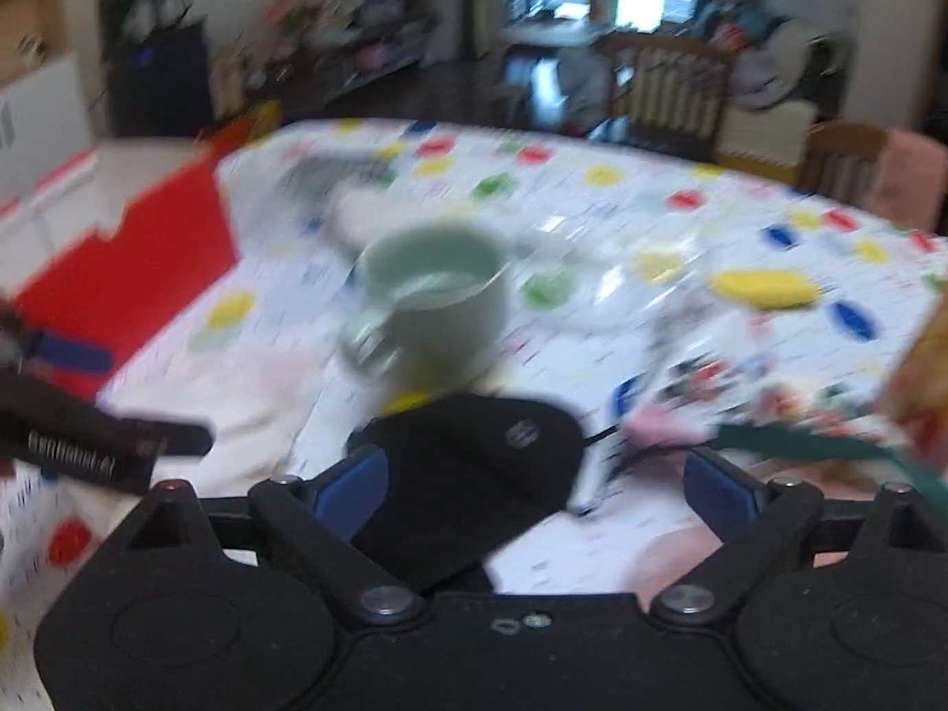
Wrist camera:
Question: From this vantage point, how far off is the yellow sponge near 769,290?
Answer: It's about 14.7 inches away.

Question: In this image, is the pale green mug narrower than 8 inches? (yes/no)
Answer: yes

Question: I'd like the distance from the camera to the pale green mug.
Answer: About 12.7 inches.

